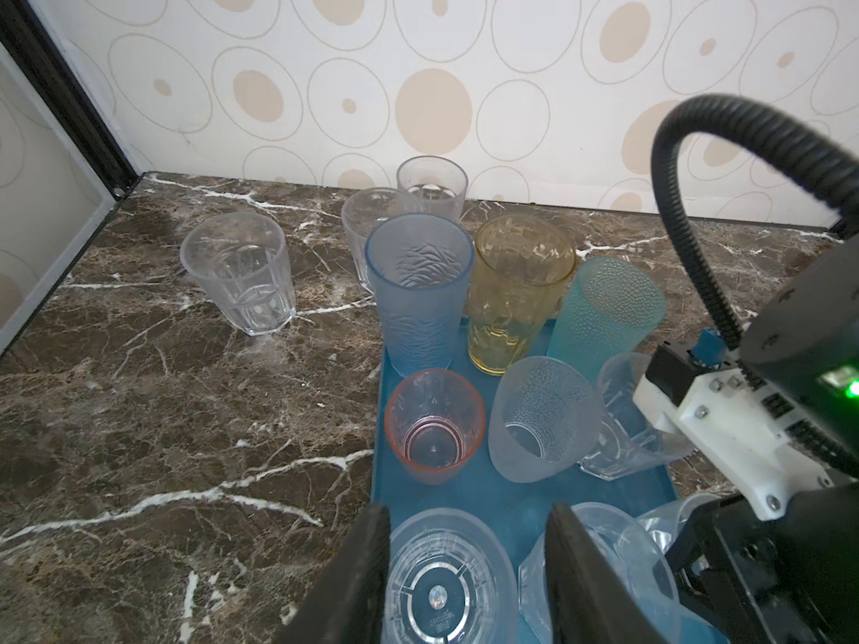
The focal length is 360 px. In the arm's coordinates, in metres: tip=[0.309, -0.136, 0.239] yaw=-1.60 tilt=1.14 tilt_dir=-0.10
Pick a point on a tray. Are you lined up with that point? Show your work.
Tray: pixel (510, 506)
Where the gripper would land if lowered vertically: (418, 597)
Gap right in the image ≈ 0.074 m
Gap up in the image ≈ 0.059 m
Image right, in the arm's axes = (cos(yaw), sin(yaw)) = (cos(-1.60), sin(-1.60)) = (-0.029, -1.000)
Image up, in the arm's axes = (-sin(yaw), cos(yaw)) = (1.000, -0.029)
Move = gap right · image right + gap up · image up = 0.074 · (-0.029, -1.000) + 0.059 · (1.000, -0.029) = (0.057, -0.076) m
Target = tip + move = (0.309, -0.136) + (0.057, -0.076) = (0.366, -0.212) m
Length of the move = √(0.057² + (-0.076)²) = 0.095 m
Lined up (within 0.02 m)? 0.095 ≥ 0.02, so no
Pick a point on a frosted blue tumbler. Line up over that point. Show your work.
Frosted blue tumbler: pixel (417, 247)
Where the gripper would land if lowered vertically: (418, 597)
Gap right in the image ≈ -0.022 m
Gap up in the image ≈ 0.219 m
Image right, in the arm's axes = (cos(yaw), sin(yaw)) = (cos(-1.60), sin(-1.60)) = (-0.029, -1.000)
Image up, in the arm's axes = (-sin(yaw), cos(yaw)) = (1.000, -0.029)
Move = gap right · image right + gap up · image up = -0.022 · (-0.029, -1.000) + 0.219 · (1.000, -0.029) = (0.220, 0.016) m
Target = tip + move = (0.309, -0.136) + (0.220, 0.016) = (0.529, -0.120) m
Length of the move = √(0.220² + 0.016²) = 0.221 m
Lined up to begin with (within 0.02 m)? 0.221 ≥ 0.02, so no
